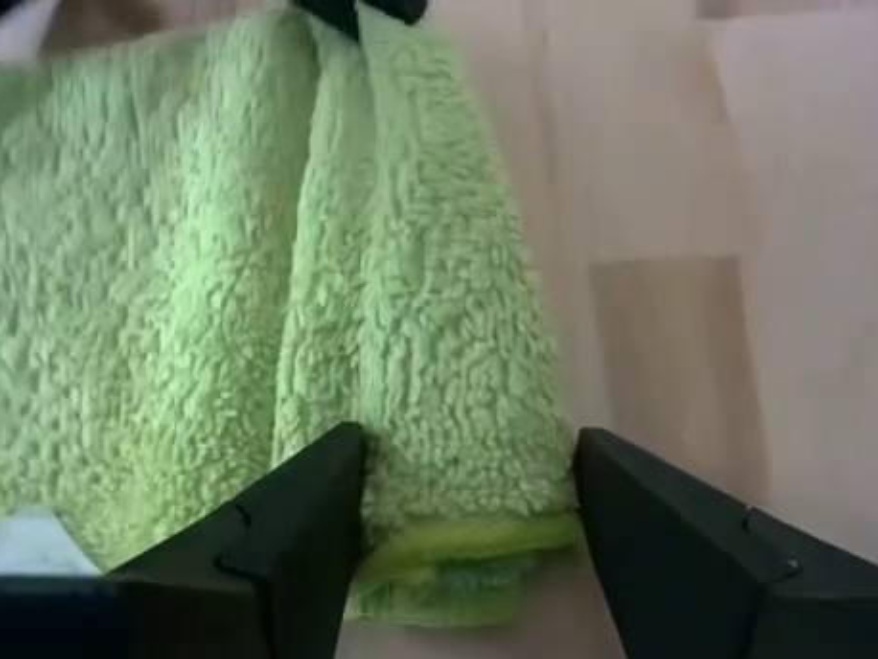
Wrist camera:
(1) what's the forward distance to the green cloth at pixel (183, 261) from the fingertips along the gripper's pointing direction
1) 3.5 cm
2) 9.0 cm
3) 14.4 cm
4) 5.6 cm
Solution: 1
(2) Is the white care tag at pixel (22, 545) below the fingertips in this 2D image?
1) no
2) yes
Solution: 2
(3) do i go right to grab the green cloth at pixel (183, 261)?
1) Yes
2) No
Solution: 2
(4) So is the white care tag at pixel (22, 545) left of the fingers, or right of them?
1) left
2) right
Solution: 1
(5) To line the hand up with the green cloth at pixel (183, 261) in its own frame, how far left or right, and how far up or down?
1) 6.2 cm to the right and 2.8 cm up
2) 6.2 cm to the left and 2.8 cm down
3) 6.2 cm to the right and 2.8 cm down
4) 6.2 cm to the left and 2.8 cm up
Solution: 4
